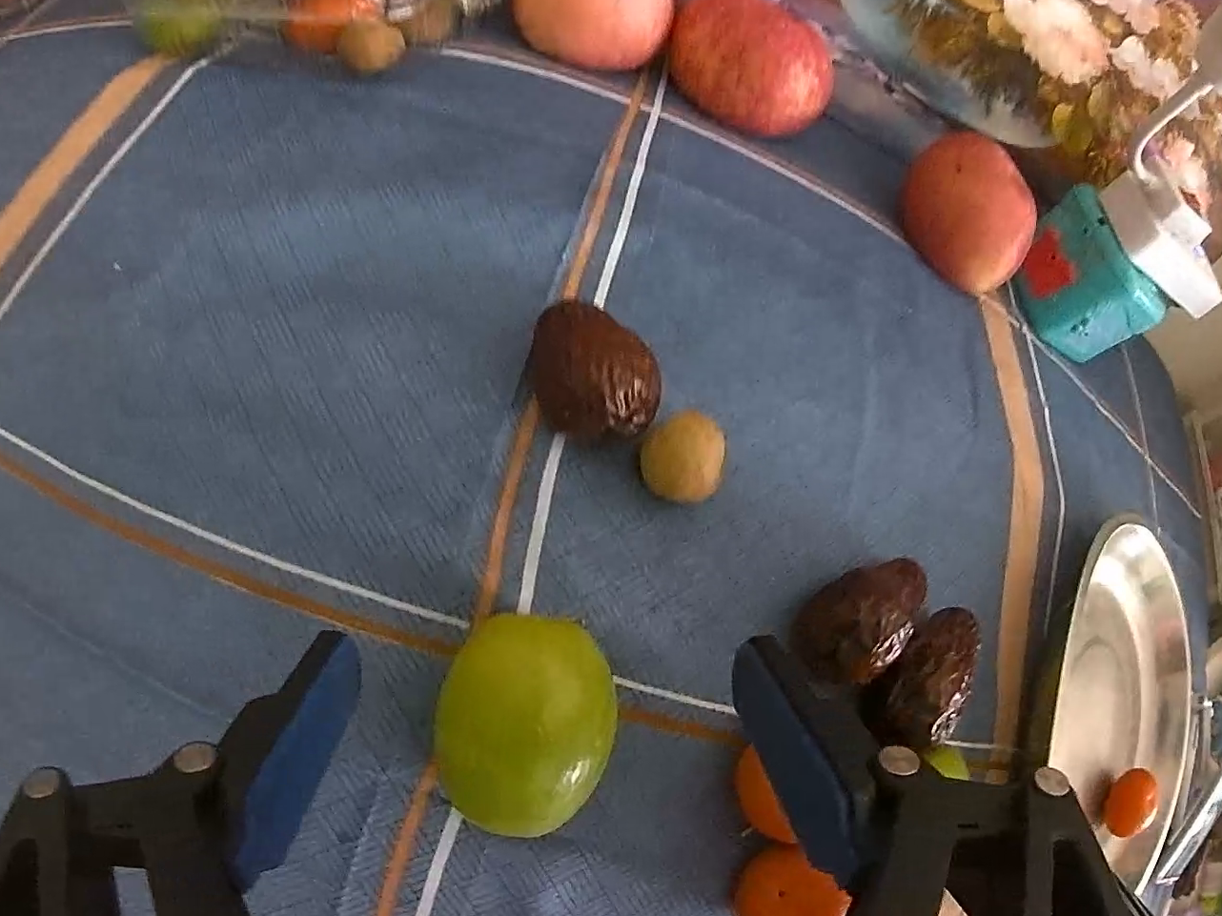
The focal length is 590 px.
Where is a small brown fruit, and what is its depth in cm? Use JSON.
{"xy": [682, 455], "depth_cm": 14.6}
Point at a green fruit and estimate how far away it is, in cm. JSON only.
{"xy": [525, 725], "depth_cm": 10.7}
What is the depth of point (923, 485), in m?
0.183
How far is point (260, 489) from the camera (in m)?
0.140
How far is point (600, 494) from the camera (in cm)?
15.9
